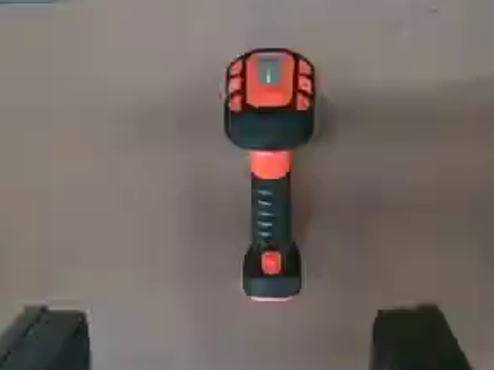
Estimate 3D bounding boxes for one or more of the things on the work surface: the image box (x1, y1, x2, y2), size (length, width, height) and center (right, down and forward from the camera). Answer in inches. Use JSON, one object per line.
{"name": "orange black flashlight", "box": [224, 50, 317, 299], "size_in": [7.5, 2.6, 3.9], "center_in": [0.7, -0.4, 21.2]}

